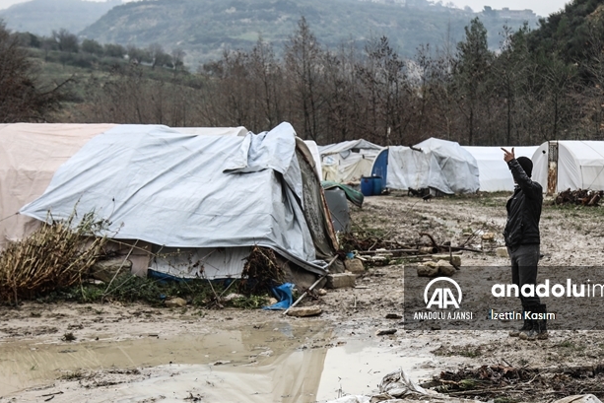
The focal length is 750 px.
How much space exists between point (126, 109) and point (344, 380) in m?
42.7

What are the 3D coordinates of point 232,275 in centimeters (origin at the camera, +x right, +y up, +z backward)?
(-106, -112, -1138)

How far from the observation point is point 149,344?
860 centimetres

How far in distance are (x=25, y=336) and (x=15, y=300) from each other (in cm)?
170

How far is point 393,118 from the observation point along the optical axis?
44.7 m

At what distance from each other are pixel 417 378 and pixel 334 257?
6.32m

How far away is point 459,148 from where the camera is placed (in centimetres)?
3375

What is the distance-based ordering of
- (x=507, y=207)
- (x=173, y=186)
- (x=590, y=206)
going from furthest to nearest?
(x=590, y=206) > (x=173, y=186) > (x=507, y=207)

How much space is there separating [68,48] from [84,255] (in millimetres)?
63453

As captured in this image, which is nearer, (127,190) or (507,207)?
(507,207)

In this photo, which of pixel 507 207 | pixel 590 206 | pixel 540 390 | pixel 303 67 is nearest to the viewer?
pixel 540 390

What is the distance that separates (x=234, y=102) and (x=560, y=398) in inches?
1561

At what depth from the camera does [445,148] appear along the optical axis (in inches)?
1299

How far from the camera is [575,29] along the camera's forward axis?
54.2m

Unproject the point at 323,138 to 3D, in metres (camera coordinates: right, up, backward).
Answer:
(1.31, 3.77, -44.61)

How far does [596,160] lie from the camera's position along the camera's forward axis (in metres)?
26.3

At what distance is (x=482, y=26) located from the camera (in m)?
56.8

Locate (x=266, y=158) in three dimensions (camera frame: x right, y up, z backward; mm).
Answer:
(-591, 729, -12570)

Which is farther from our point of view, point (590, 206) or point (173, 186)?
point (590, 206)

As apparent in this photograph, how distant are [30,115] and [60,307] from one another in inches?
734

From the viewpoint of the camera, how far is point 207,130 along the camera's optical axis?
1670 cm

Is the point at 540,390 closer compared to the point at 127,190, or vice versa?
the point at 540,390

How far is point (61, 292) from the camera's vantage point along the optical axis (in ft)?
35.8
